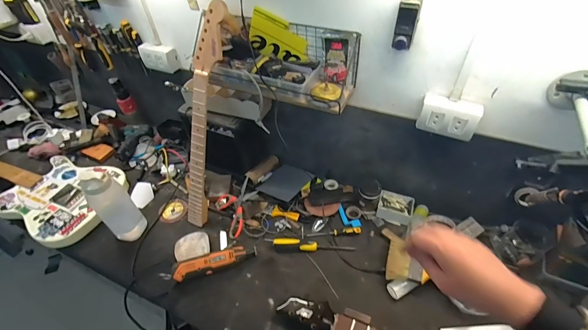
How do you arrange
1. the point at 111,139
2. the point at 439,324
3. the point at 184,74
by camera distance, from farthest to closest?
1. the point at 111,139
2. the point at 184,74
3. the point at 439,324

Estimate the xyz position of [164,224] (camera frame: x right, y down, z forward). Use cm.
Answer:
(-43.3, 19.9, 98.7)

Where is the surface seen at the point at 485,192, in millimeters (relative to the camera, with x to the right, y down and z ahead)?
(529, 75, 815)

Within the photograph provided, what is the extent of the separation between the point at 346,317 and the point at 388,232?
0.296 meters

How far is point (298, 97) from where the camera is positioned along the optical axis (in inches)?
28.85

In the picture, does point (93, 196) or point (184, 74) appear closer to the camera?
point (93, 196)

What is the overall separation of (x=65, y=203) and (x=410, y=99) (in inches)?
45.10

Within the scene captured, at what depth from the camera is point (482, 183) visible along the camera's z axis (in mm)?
800

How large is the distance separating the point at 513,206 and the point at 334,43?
0.647 m

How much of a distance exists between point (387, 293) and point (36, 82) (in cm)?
206.2

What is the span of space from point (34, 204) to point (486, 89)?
1405 millimetres

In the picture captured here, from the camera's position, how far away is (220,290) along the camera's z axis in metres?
0.807

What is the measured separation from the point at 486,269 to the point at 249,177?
28.63 inches

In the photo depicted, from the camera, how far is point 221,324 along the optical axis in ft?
2.487

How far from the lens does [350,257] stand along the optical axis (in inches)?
33.93

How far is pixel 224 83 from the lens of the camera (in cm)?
82.3

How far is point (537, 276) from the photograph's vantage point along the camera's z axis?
0.773 m

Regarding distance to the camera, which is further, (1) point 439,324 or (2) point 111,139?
(2) point 111,139

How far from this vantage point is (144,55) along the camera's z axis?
3.325 ft

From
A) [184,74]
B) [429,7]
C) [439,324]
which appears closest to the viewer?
[429,7]

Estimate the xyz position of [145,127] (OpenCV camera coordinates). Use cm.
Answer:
(-63.9, -16.2, 126.8)

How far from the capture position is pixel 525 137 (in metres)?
0.671
